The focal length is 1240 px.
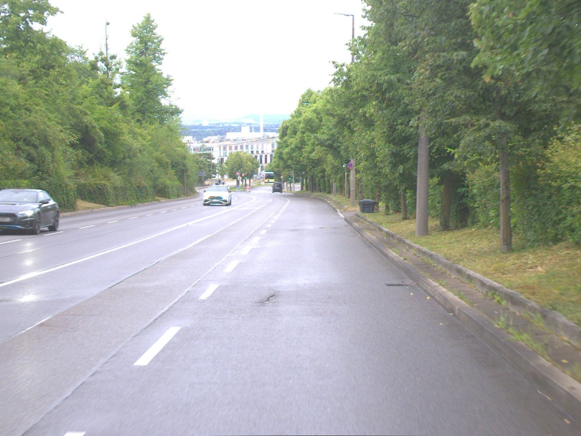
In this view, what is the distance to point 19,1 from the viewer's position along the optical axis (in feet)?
221

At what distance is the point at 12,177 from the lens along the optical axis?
159 feet

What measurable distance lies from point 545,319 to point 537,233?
29.1ft

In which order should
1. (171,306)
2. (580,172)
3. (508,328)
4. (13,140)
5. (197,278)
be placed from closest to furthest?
(508,328) < (171,306) < (580,172) < (197,278) < (13,140)

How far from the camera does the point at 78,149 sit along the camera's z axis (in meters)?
64.1

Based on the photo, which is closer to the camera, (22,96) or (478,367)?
(478,367)

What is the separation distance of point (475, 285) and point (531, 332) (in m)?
5.63

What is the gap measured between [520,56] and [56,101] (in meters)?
52.2

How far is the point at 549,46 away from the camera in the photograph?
11.4 metres

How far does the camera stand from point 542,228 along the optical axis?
2070cm

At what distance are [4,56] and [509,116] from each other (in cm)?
4585

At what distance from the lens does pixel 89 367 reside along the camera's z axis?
10699mm

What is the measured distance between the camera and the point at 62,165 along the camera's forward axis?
184 feet

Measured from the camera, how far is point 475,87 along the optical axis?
20.9 m

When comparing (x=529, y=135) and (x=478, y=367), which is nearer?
(x=478, y=367)

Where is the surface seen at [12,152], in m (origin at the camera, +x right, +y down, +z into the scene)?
(-11.02, -2.58, 49.54)

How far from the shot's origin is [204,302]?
16.6m

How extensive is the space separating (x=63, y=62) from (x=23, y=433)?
62.3 m

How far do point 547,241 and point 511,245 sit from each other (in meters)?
0.65

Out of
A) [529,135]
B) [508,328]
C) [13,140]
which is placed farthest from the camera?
[13,140]

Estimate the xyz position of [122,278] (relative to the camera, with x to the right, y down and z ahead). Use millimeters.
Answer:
(-2799, 999, 20734)

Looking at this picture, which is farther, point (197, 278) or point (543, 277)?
point (197, 278)

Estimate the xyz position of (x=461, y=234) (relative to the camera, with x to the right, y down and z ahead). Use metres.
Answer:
(3.80, 0.36, 27.62)
